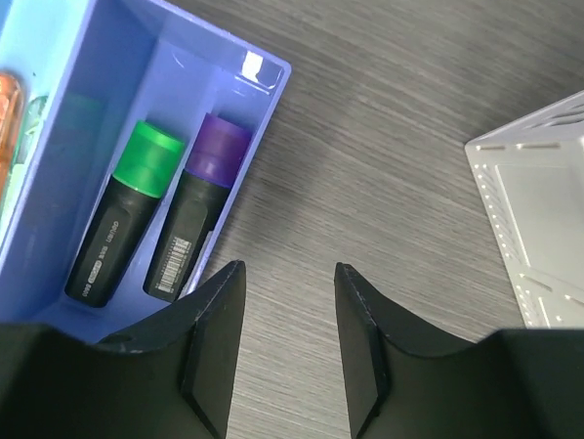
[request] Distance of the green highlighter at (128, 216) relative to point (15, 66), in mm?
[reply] 97 mm
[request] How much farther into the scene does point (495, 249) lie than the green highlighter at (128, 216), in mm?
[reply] 32 mm
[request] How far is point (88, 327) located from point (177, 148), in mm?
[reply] 111 mm
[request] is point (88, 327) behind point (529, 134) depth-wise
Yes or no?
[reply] Yes
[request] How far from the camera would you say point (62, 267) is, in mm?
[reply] 213 mm
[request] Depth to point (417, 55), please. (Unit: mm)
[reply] 210 mm
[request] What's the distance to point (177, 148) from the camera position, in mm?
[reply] 198 mm
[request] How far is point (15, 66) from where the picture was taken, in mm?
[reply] 199 mm
